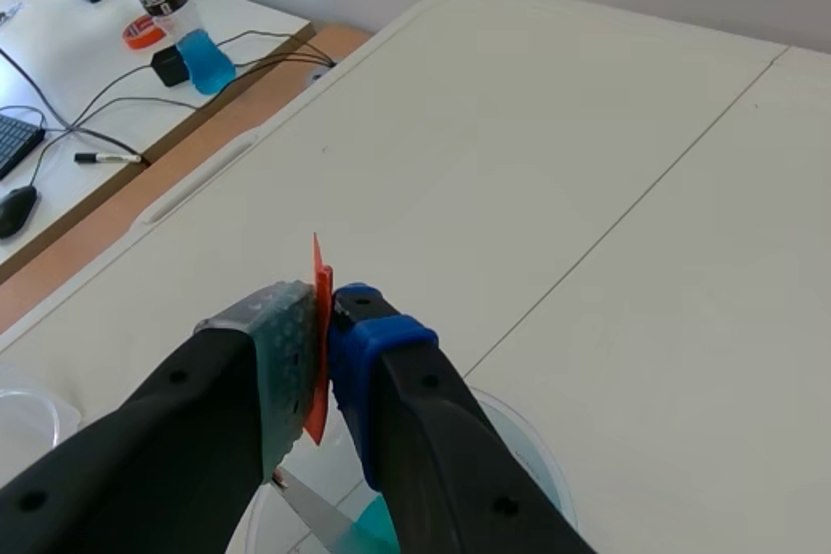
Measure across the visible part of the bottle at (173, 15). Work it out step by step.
True span: about 5.6 cm
Edges: (158, 24), (193, 4)
Span in the image = sqrt((193 - 158)^2 + (24 - 4)^2) = 40 px
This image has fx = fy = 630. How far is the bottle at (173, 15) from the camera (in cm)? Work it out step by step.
Depth = focal length * true span / span in the image = 630 * 5.6 / 40 = 88.2 cm
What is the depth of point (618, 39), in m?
0.405
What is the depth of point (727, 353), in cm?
26.6
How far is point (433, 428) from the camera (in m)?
0.078
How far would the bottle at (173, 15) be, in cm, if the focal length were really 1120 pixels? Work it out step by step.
Depth = focal length * true span / span in the image = 1120 * 5.6 / 40 = 156.8 cm
